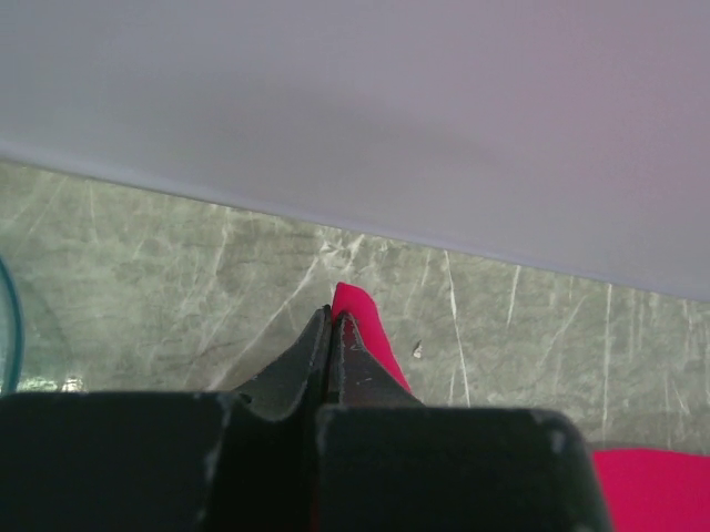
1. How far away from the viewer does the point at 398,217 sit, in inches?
It's roughly 13.3 in from the lens.
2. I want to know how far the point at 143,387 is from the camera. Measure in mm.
It's 255 mm away.
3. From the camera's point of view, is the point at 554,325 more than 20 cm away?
yes
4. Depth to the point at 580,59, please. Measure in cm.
It's roughly 17.3 cm from the lens.
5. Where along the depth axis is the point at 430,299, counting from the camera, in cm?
It's roughly 36.9 cm from the lens.
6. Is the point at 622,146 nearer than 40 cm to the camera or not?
yes
